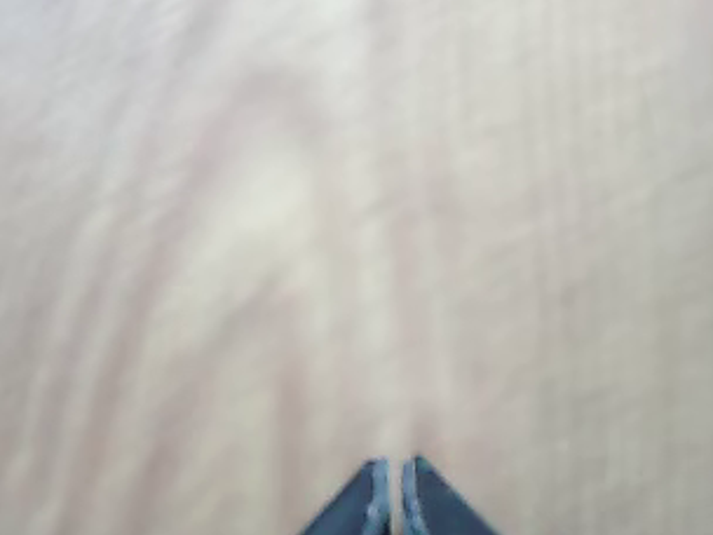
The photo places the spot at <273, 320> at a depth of 14 centimetres.
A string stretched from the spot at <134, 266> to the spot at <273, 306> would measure 2 centimetres.
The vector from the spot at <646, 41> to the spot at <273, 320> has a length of 7 centimetres.
